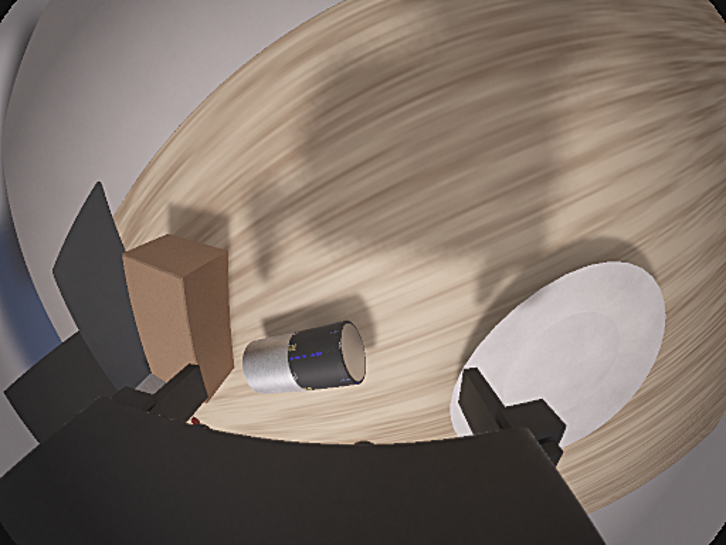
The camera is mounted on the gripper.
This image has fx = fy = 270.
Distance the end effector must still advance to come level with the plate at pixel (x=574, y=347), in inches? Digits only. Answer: 1
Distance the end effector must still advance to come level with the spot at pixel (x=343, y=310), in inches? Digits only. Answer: 2
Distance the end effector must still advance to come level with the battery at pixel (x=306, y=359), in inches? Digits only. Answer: 1
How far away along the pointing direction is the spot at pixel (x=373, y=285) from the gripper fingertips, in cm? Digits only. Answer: 4
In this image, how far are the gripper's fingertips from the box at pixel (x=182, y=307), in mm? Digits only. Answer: 78
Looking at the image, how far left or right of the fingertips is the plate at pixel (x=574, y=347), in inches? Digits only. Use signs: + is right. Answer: 6
